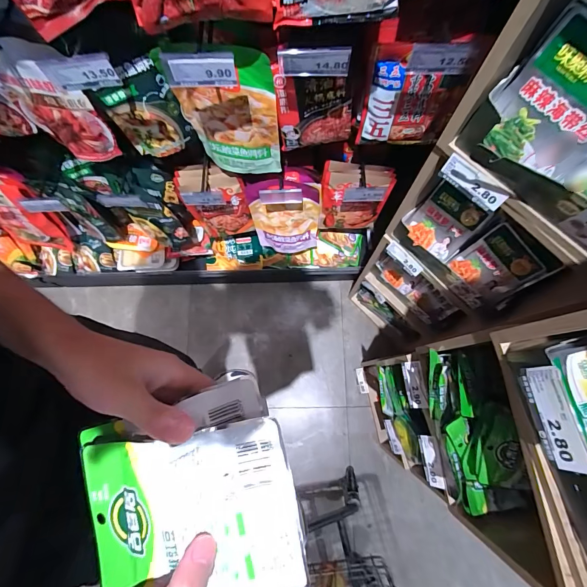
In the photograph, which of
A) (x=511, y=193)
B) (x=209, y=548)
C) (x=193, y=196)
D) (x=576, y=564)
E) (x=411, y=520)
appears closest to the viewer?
(x=209, y=548)

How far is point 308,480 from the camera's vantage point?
3.802 feet

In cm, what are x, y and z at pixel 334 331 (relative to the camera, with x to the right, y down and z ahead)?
(15.6, 14.3, 128.2)

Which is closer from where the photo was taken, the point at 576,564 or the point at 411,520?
the point at 576,564

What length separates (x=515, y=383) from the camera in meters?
0.365

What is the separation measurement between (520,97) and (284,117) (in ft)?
1.295

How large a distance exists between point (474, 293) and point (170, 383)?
0.576 metres

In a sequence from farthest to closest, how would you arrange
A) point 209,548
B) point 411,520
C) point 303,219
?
point 411,520
point 303,219
point 209,548

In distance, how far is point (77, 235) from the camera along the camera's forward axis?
1106 mm

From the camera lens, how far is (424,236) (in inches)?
26.83

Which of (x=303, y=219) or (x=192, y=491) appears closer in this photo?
(x=192, y=491)

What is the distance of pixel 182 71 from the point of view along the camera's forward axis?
1.556ft

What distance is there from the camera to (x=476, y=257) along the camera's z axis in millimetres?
648

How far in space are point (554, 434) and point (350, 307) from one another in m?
0.994

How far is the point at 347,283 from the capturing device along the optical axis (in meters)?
1.324

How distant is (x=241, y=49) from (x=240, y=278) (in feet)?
2.781

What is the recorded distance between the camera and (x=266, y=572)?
222 millimetres

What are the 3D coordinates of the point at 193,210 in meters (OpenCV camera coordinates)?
(-0.283, -0.234, 0.952)

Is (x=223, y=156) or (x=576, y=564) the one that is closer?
(x=576, y=564)

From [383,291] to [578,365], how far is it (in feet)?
2.270

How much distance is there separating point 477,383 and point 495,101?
447mm

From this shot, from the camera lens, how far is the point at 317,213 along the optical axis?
950 mm

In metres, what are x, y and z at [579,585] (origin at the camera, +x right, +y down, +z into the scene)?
(0.280, 0.285, 0.328)
